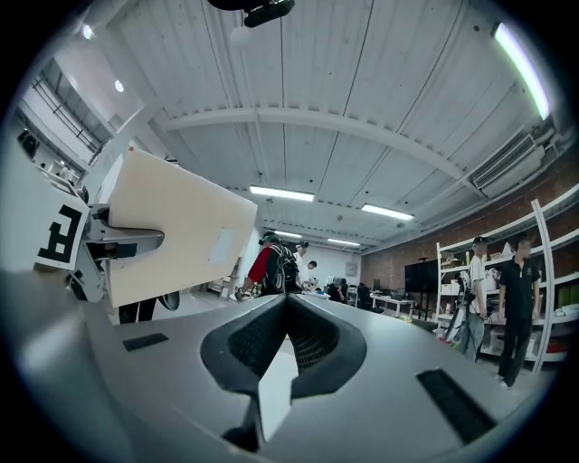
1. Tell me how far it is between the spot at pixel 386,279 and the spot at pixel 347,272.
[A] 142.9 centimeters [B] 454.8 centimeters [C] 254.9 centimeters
[A] 142.9 centimeters
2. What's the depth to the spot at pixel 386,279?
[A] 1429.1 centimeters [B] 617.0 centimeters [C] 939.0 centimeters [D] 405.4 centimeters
[D] 405.4 centimeters
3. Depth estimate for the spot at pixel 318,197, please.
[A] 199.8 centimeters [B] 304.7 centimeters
[B] 304.7 centimeters
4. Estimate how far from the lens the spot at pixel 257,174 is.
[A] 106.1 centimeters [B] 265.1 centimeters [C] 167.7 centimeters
[B] 265.1 centimeters
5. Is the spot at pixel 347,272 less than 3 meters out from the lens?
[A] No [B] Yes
[A] No
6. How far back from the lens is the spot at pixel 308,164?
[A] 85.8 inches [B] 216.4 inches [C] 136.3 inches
[A] 85.8 inches
